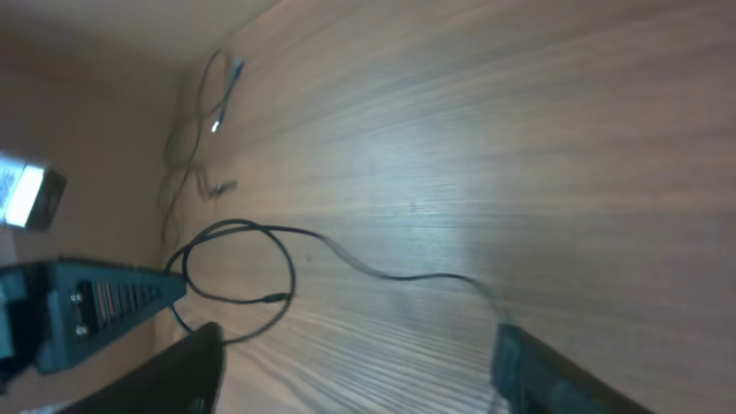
> I'd like the distance from the camera to pixel (396, 70).
A) 45.4 centimetres
B) 85.7 centimetres
C) 24.0 centimetres
D) 12.7 centimetres
A)
> If I'm looking through this camera, how far away is pixel (20, 158)?
A) 137.4 centimetres
B) 70.2 centimetres
B)
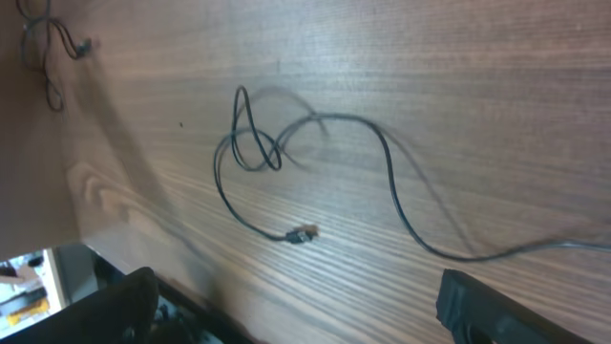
> I'd like the distance from the camera to pixel (114, 165).
A) 126.9 centimetres
B) 26.4 centimetres
C) 278.3 centimetres
D) 57.9 centimetres
D)
> If I'm looking through this camera, how far away is pixel (382, 146)?
A) 24.7 centimetres
B) 15.4 centimetres
A)
